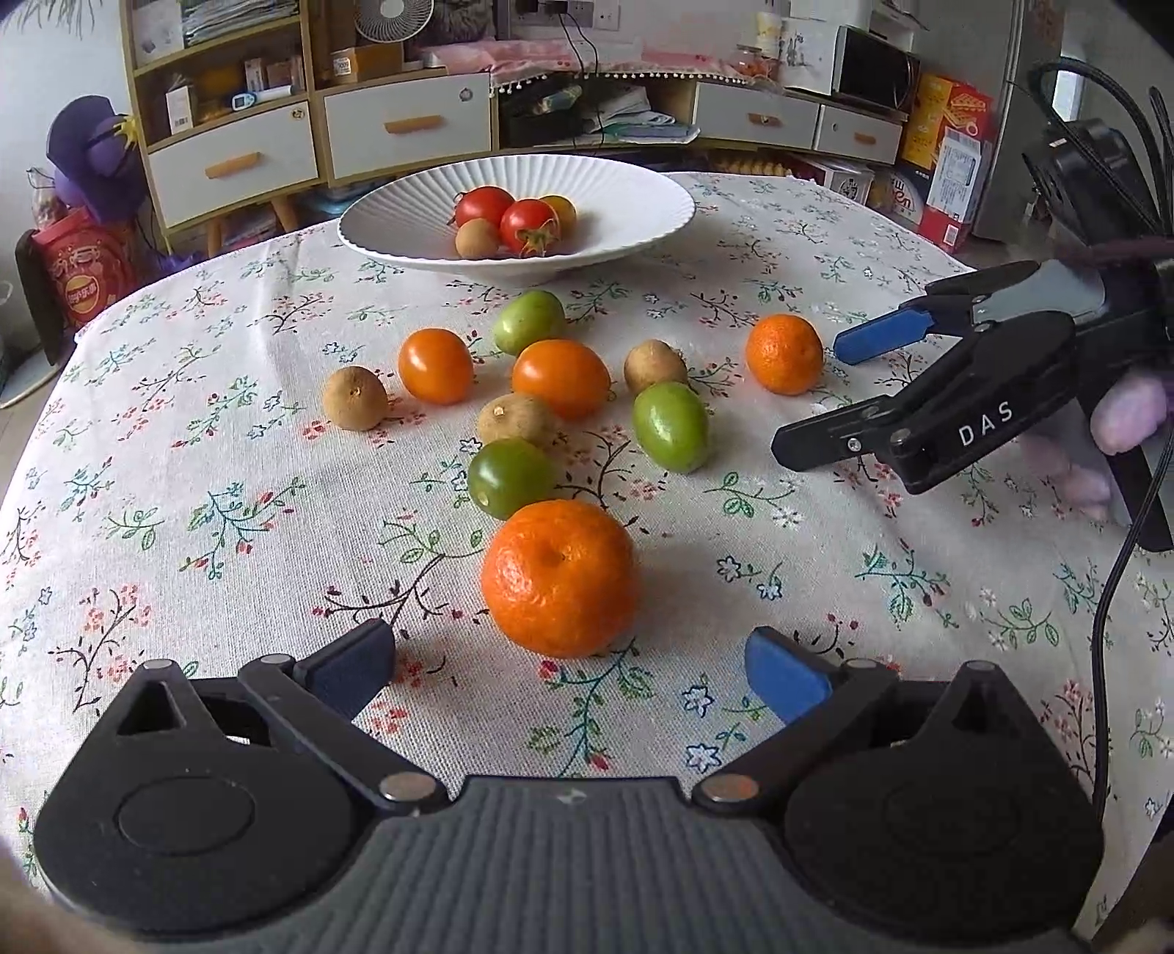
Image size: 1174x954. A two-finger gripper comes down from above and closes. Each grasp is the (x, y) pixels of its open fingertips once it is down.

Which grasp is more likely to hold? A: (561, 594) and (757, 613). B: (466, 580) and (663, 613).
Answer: B

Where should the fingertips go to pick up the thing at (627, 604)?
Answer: [[448, 602], [671, 606]]

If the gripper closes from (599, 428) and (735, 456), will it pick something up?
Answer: Yes

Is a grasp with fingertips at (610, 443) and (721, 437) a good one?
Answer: Yes

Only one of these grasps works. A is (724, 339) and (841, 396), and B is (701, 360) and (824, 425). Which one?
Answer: A

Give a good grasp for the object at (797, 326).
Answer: [[703, 334], [862, 402]]

